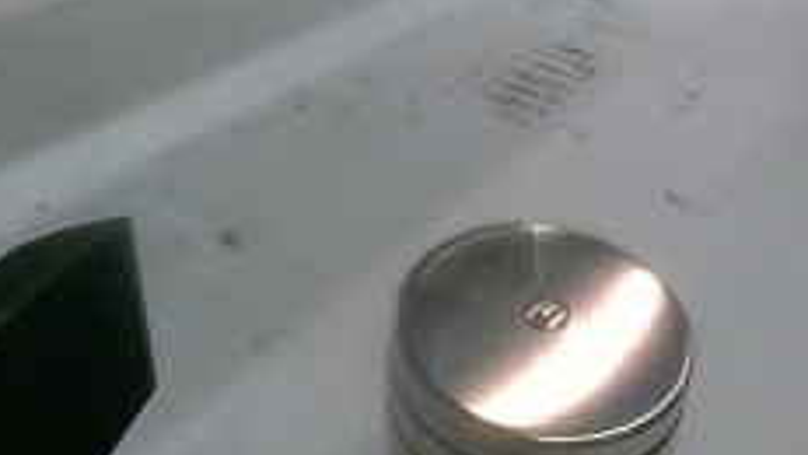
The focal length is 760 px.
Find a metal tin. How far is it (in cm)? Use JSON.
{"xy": [540, 435], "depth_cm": 8.7}
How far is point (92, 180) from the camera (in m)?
0.240
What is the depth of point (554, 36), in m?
0.345
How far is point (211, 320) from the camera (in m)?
0.200
